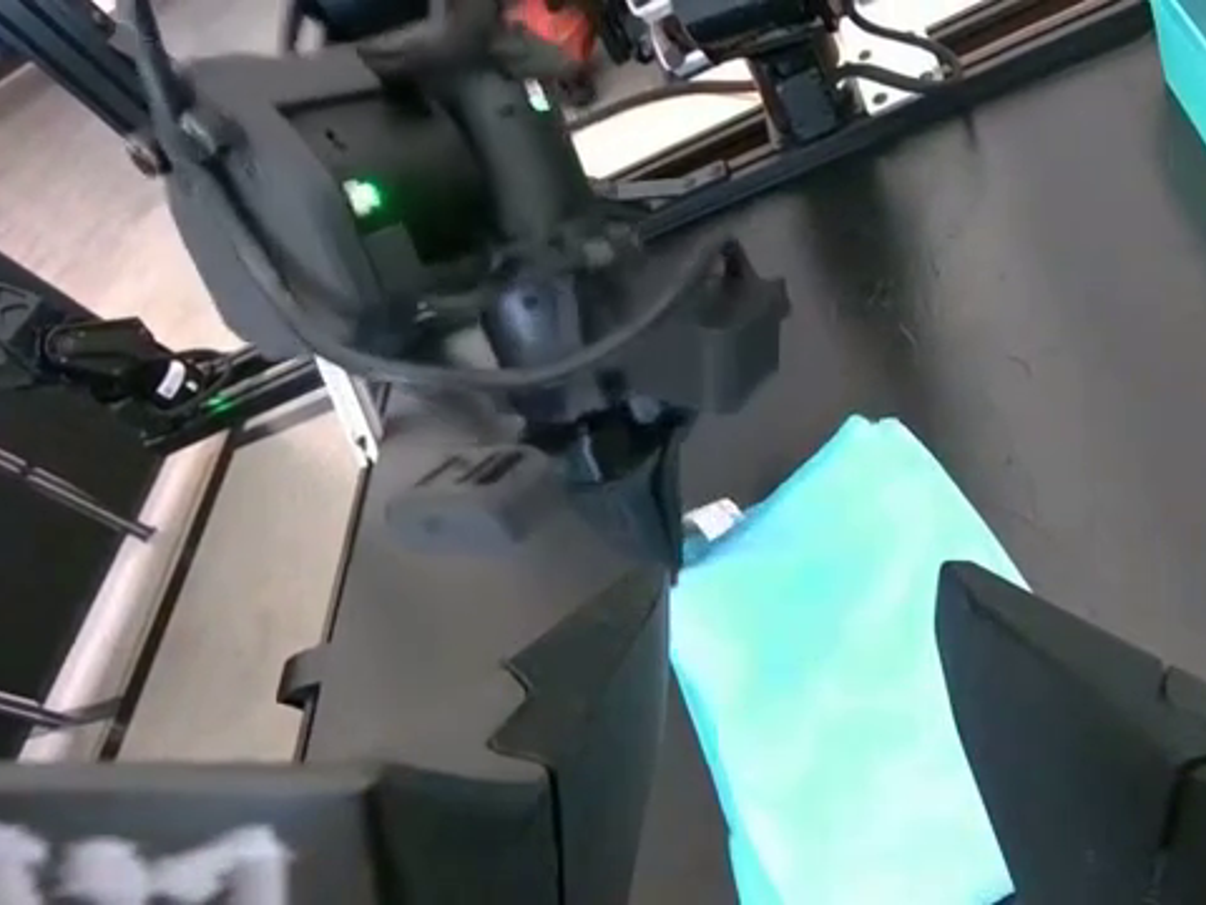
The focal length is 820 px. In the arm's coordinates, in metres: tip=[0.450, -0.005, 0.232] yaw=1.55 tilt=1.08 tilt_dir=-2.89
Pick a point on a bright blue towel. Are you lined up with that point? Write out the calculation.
Bright blue towel: pixel (805, 599)
Where the gripper would land if lowered straight down: (1053, 885)
Gap right in the image ~ -0.079 m
Gap up in the image ~ 0.122 m
Image right, in the arm's axes = (cos(yaw), sin(yaw)) = (cos(1.55), sin(1.55)) = (0.021, 1.000)
Image up, in the arm's axes = (-sin(yaw), cos(yaw)) = (-1.000, 0.021)
Move = gap right * image right + gap up * image up = -0.079 * (0.021, 1.000) + 0.122 * (-1.000, 0.021) = (-0.124, -0.076) m
Target = tip + move = (0.450, -0.005) + (-0.124, -0.076) = (0.326, -0.081) m
Length of the move = sqrt((-0.124)**2 + (-0.076)**2) = 0.145 m
Lined up (within 0.02 m)? 0.145 >= 0.02, so no
